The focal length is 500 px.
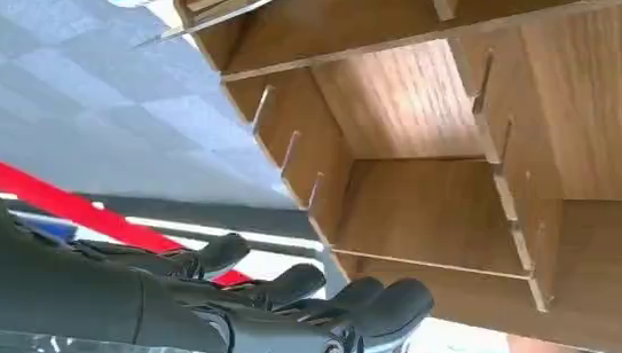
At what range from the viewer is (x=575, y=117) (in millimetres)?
187

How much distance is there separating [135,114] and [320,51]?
2773 millimetres

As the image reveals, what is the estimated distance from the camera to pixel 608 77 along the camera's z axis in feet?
0.558

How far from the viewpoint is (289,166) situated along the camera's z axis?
23.0cm

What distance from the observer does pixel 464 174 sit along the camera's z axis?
0.223 meters

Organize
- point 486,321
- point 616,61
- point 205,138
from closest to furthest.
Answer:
point 616,61, point 486,321, point 205,138

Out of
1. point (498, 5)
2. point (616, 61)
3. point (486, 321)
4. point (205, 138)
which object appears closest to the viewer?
point (498, 5)

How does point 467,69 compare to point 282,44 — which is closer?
point 467,69

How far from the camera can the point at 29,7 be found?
1993mm

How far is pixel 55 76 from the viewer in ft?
8.407

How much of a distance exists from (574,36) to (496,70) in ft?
0.110

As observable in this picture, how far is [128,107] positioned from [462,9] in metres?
2.763

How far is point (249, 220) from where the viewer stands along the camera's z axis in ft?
12.740

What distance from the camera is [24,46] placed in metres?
2.340

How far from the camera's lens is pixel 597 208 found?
0.206m

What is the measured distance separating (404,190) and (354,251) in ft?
0.124

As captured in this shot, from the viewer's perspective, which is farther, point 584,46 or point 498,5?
point 584,46

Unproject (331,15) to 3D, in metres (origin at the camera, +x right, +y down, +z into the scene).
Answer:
(0.007, -0.056, 0.172)

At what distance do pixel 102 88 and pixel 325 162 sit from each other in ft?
8.509

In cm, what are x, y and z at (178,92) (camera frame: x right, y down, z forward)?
(-63.2, -40.0, 233.0)

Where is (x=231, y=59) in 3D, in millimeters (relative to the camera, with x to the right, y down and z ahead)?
(-32, -48, 200)

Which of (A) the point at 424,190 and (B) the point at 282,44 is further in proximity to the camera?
(A) the point at 424,190

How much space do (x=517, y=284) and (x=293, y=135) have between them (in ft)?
0.385
